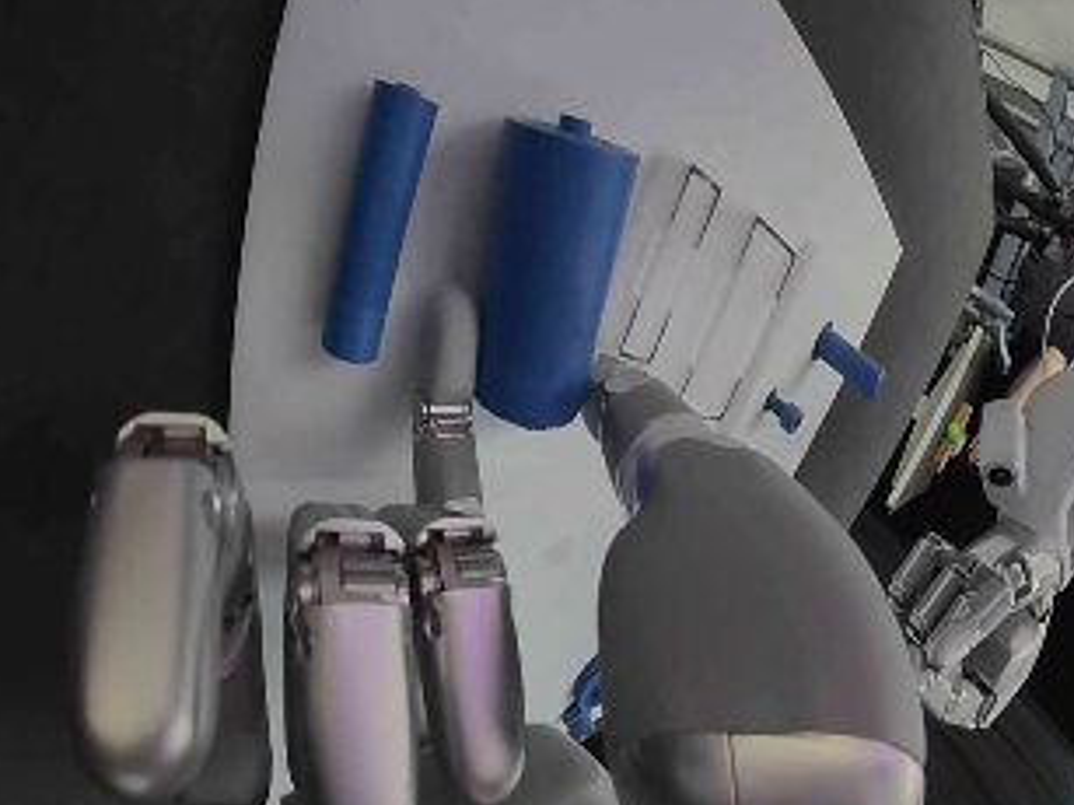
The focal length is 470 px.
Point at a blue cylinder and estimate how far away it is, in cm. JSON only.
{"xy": [564, 194], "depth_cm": 9.9}
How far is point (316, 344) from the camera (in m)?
0.11
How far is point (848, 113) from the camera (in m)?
0.17
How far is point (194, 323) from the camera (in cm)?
9.6
